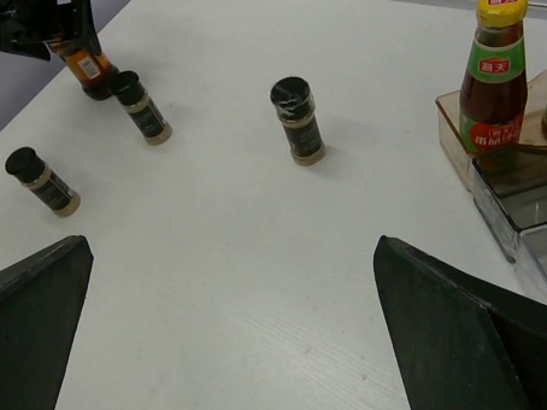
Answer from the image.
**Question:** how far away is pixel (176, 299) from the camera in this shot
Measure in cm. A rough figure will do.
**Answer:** 50 centimetres

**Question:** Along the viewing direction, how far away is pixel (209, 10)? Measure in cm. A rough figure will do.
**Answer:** 78 centimetres

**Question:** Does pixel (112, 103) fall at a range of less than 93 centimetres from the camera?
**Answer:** yes

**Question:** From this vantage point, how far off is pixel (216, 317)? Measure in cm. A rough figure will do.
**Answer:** 48 centimetres

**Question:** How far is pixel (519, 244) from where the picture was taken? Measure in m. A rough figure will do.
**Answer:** 0.38 metres

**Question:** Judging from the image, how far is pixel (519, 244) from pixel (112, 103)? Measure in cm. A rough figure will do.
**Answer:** 58 centimetres

